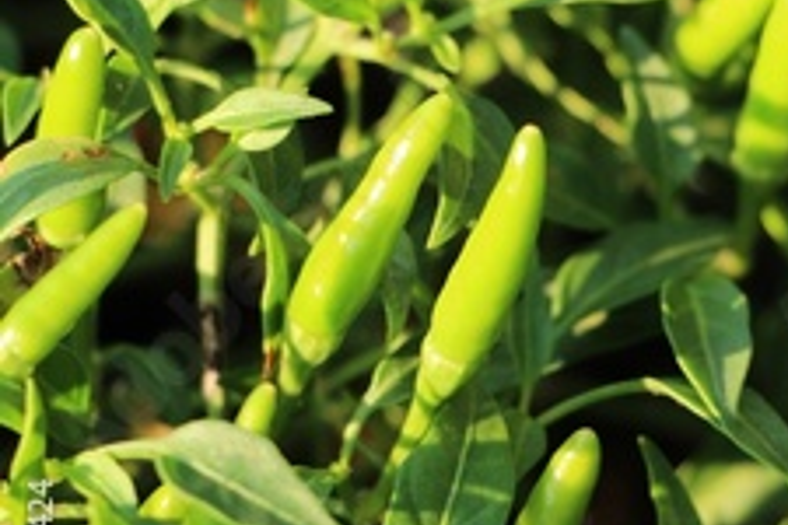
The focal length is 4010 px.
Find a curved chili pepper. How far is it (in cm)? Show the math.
Location: (481, 285)
Endpoints: (411, 446), (541, 134)
Size in the image = √((541 − 411)² + (446 − 134)²) = 338 px
Real size ≈ 4.5 cm
Distance from the camera = focal length × real size ÷ size in the image = 4010 × 4.5 ÷ 338 = 53.4 cm
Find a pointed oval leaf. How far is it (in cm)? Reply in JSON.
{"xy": [250, 488], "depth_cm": 50.5}
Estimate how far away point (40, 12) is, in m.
0.734
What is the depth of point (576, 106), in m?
0.672
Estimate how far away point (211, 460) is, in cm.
50.8
